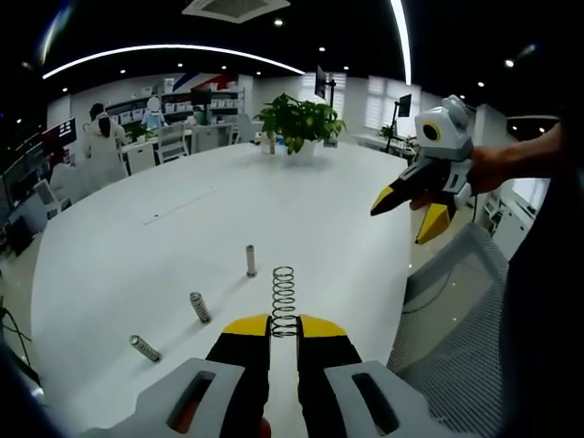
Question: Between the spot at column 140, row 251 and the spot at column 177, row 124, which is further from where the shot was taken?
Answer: the spot at column 177, row 124

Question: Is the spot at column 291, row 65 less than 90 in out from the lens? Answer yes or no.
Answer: no

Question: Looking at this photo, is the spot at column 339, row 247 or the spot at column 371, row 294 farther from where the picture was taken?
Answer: the spot at column 339, row 247

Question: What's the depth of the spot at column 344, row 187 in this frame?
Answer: 26.0 in

